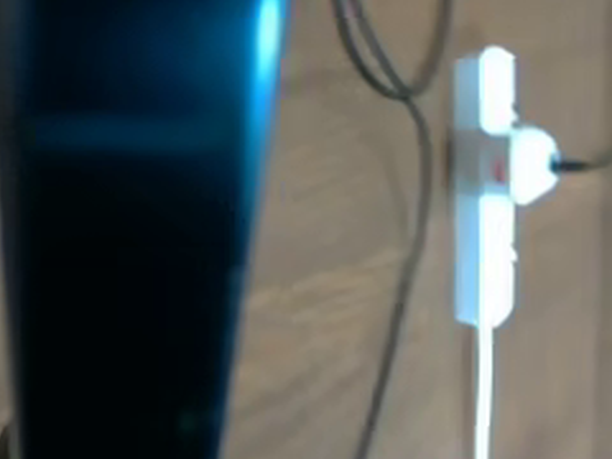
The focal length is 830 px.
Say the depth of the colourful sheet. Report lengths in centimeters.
not in the image

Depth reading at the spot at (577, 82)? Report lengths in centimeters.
roughly 88.9cm

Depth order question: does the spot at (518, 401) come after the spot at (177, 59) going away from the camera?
yes

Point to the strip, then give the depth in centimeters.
(480, 189), 63.1cm

